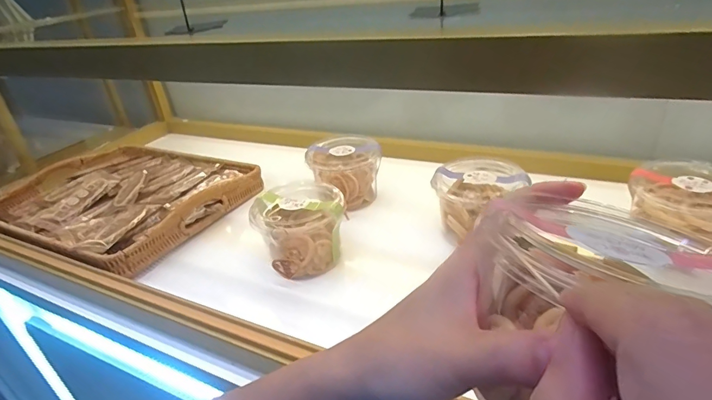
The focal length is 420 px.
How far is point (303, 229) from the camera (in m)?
0.483
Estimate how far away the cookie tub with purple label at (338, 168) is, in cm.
66.4
